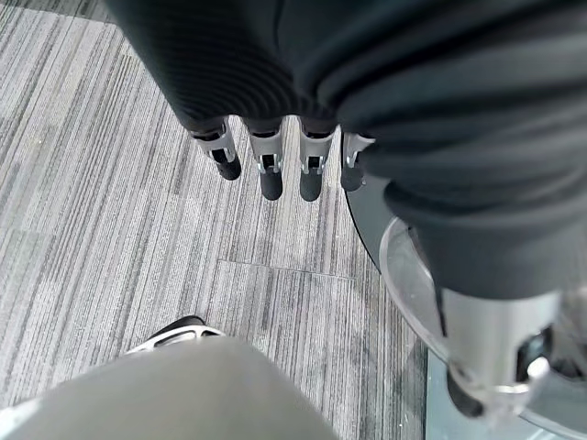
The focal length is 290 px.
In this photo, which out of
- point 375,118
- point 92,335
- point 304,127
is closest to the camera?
point 375,118

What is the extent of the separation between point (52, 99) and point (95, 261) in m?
0.342

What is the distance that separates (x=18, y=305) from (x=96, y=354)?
0.498 feet

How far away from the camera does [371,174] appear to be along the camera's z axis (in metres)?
0.078

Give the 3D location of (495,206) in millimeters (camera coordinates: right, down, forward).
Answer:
(39, -6, 57)

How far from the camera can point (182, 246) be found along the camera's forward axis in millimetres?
549

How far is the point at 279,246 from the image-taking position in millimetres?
584

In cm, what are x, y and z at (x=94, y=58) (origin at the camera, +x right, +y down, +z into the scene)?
(-43.5, -37.5, 60.1)

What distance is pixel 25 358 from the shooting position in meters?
0.458

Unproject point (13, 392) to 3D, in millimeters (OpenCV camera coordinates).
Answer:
(-453, 247, 442)

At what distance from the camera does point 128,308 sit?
0.507 metres

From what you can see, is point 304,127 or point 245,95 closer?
point 245,95

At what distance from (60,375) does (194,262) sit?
27.2cm

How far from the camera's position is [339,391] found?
0.539m

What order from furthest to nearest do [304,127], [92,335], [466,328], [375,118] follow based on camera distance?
[92,335]
[304,127]
[466,328]
[375,118]

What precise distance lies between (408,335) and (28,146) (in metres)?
0.824

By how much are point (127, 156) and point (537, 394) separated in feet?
2.275

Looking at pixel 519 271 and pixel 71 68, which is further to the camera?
pixel 71 68

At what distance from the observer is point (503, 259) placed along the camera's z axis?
0.063 meters

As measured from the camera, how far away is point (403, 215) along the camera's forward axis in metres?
0.077

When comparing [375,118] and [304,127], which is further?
[304,127]

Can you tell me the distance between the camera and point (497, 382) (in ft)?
0.291

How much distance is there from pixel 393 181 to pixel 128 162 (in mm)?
625
